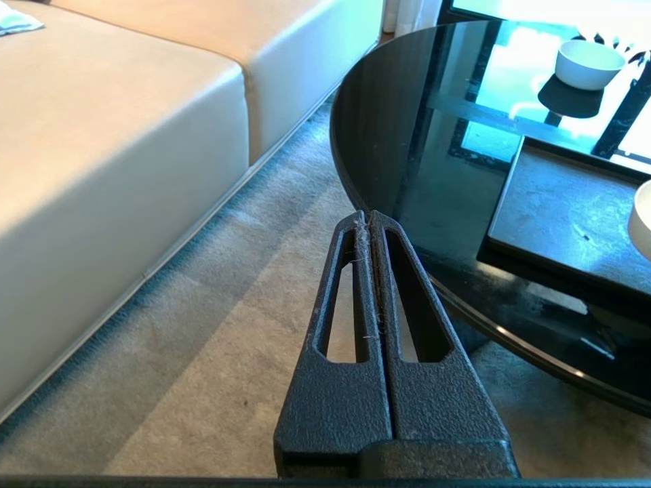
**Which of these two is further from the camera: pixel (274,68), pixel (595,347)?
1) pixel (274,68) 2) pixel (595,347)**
1)

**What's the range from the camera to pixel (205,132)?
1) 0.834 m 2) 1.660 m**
1)

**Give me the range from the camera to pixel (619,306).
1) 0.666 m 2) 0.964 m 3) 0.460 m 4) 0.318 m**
3)

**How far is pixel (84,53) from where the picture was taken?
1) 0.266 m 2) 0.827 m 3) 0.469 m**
2)

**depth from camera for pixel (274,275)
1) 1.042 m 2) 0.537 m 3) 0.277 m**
1)

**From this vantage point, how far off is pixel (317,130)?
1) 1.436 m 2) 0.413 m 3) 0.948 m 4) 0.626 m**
1)

